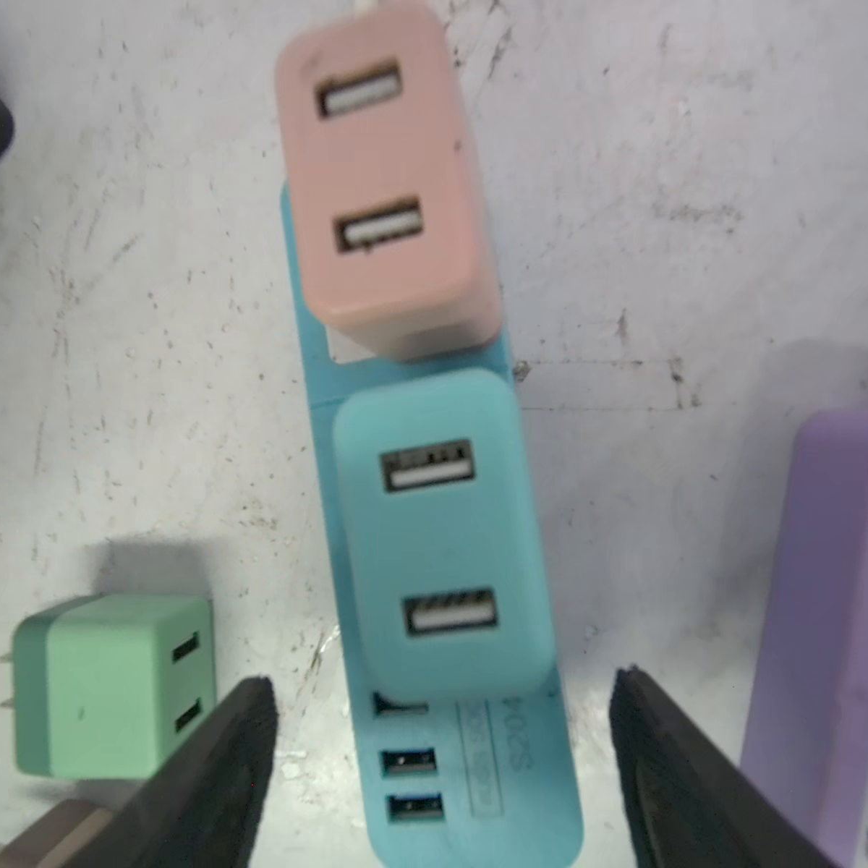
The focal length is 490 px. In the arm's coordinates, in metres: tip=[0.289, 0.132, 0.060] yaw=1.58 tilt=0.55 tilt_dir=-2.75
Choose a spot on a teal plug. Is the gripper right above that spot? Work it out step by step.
Teal plug: pixel (450, 583)
Spot straight below the gripper: (468, 615)
Offset right in the image ≈ 0.009 m (measured parallel to the ground, though from here the point appears left of the landing spot)
Offset up in the image ≈ 0.030 m
Image right, in the arm's axes = (cos(yaw), sin(yaw)) = (cos(1.58), sin(1.58)) = (-0.009, 1.000)
Image up, in the arm's axes = (-sin(yaw), cos(yaw)) = (-1.000, -0.009)
Move = offset right · image right + offset up · image up = 0.009 · (-0.009, 1.000) + 0.030 · (-1.000, -0.009) = (-0.030, 0.009) m
New position = tip + move = (0.289, 0.132) + (-0.030, 0.009) = (0.259, 0.141) m
Length of the move = √((-0.030)² + 0.009²) = 0.031 m
Lined up (within 0.02 m)? 0.031 ≥ 0.02, so no
